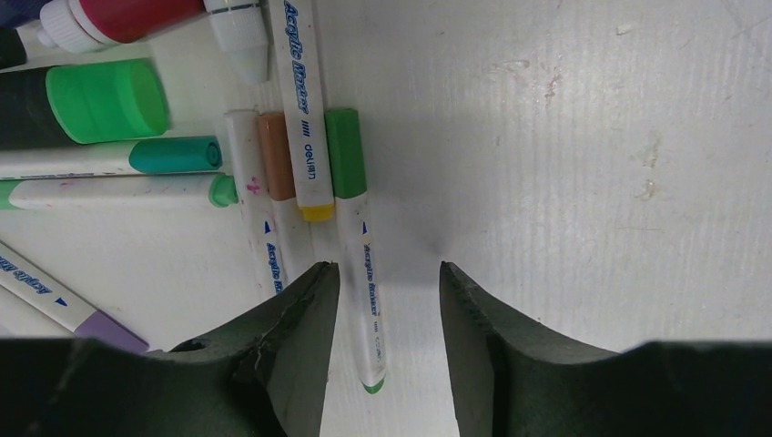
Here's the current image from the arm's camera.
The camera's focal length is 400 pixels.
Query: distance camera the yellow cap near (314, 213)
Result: about 5.7 in
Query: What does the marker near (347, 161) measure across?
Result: about 0.4 in
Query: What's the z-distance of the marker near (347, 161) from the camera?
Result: about 5.5 in
